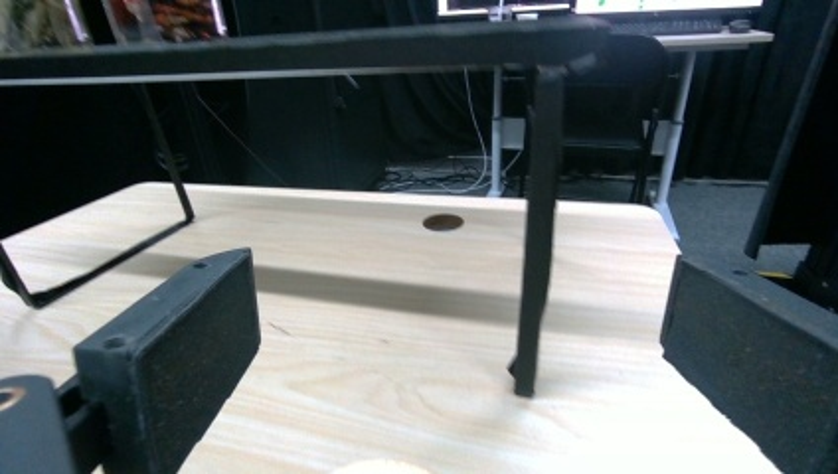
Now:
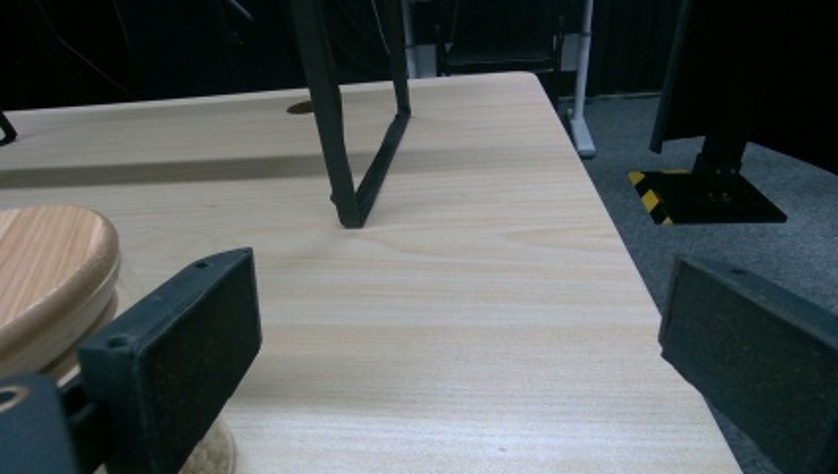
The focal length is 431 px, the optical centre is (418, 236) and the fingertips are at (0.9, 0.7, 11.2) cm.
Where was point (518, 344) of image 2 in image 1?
out of view
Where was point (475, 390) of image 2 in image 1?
out of view
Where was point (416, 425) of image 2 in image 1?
out of view
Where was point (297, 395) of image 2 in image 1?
out of view
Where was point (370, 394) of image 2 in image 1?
out of view
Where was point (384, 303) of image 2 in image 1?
out of view
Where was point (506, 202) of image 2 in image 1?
[667, 390]
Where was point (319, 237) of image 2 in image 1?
[494, 402]
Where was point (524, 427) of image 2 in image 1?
out of view
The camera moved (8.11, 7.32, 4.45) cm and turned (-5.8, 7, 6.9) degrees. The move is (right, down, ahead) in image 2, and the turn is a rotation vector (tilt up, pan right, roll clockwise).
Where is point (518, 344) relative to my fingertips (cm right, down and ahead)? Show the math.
Match in image 1: out of view, so can't triangulate
Estimated depth ≈ 16.6 cm
Right of the camera = (x - centre x) × depth / focal length = (518 - 418) × 16.6 / 431 = 3.9 cm
Down from the camera = (y - centre y) × depth / focal length = (344 - 236) × 16.6 / 431 = 4.2 cm
From the fingertips = (right, down, depth) - fingertips = (3.9, 4.2, 16.6) - (0.9, 0.7, 11.2) = (3.0, 3.5, 5.4) cm
Is that point where the fingertips would close? no
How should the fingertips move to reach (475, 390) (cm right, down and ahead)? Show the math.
Match in image 1: out of view, so can't triangulate
Estimated depth ≈ 15.2 cm
Right of the camera = (x - centre x) × depth / focal length = (475 - 418) × 15.2 / 431 = 2.0 cm
Down from the camera = (y - centre y) × depth / focal length = (390 - 236) × 15.2 / 431 = 5.4 cm
From the fingertips = (right, down, depth) - fingertips = (2.0, 5.4, 15.2) - (0.9, 0.7, 11.2) = (1.1, 4.7, 4.0) cm
Is that point where the fingertips would close? no
